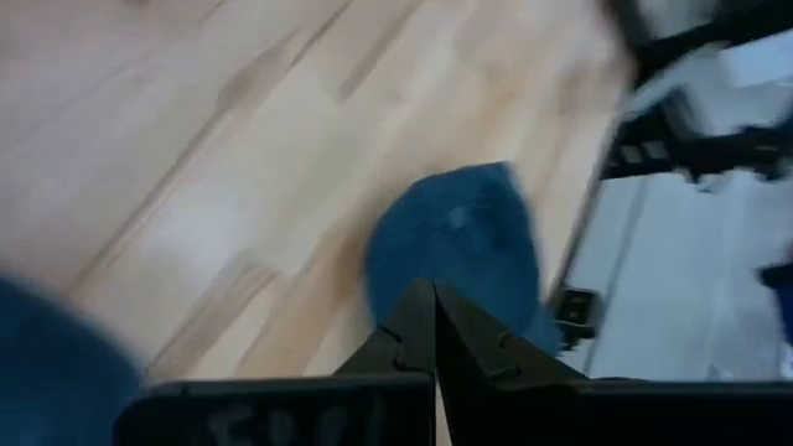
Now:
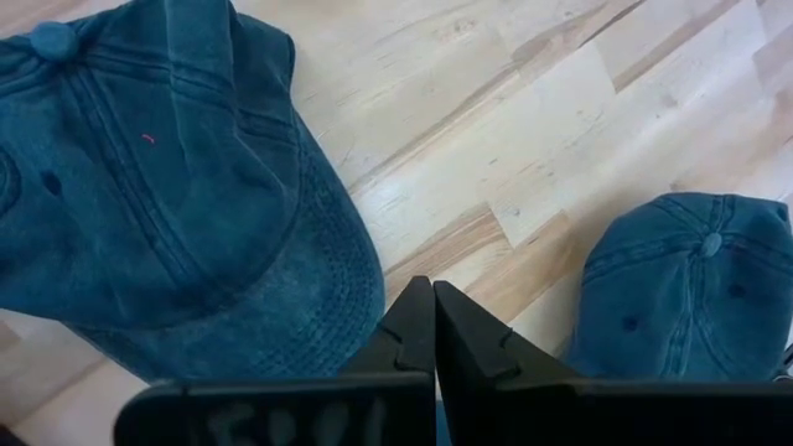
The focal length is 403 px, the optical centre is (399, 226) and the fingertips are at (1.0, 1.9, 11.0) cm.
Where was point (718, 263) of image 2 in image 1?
[471, 227]
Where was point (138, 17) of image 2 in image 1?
out of view
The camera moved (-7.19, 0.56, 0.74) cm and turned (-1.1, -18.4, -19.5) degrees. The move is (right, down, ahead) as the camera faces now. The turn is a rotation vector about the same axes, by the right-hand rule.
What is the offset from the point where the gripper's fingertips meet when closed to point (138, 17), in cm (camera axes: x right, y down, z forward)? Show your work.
Same point in image 1: out of view, so can't triangulate
Depth by eye ≈ 18.4 cm
Right of the camera ≈ -12.1 cm
Down from the camera ≈ -9.7 cm
From the fingertips = (right, down, depth) − fingertips = (-12.1, -9.7, 18.4) − (1.0, 1.9, 11.0) = (-13.1, -11.6, 7.4) cm
Is that point where the fingertips would close? no
